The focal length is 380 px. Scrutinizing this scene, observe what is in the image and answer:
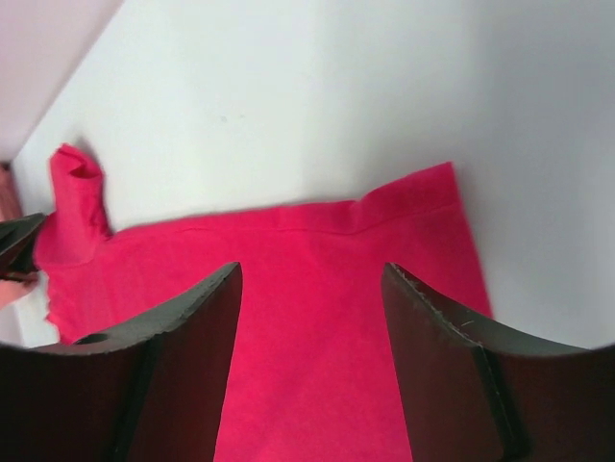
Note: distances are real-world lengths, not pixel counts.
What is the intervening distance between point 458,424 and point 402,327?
0.05 meters

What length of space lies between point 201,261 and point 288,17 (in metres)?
0.20

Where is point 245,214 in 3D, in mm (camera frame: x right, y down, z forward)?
(-53, -10, 281)

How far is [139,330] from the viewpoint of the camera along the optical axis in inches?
2.98

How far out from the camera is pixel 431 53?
0.607 ft

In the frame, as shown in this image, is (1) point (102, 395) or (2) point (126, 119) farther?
(2) point (126, 119)

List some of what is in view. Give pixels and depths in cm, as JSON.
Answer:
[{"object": "red cloth", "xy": [307, 245], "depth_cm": 24.2}]

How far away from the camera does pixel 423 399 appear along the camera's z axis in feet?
0.32

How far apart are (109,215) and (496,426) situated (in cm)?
48.4

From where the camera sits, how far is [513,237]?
170 mm

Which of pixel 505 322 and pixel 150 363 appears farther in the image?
pixel 505 322

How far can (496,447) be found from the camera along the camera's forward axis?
60 millimetres

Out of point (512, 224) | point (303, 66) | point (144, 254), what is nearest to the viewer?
point (512, 224)

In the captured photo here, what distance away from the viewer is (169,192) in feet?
1.16

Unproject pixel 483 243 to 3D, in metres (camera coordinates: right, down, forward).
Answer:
(0.084, 0.008, 0.179)

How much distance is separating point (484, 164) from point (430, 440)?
129mm

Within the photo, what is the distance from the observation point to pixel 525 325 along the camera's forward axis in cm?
17.1

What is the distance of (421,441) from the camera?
10.1cm
